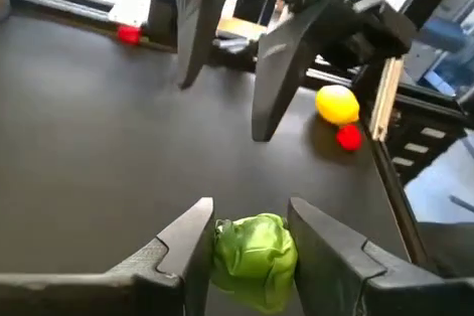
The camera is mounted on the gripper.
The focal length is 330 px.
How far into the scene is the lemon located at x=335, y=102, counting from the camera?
It's roughly 48.8 centimetres from the lens.
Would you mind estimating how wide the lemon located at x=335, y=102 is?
About 6.1 centimetres across.
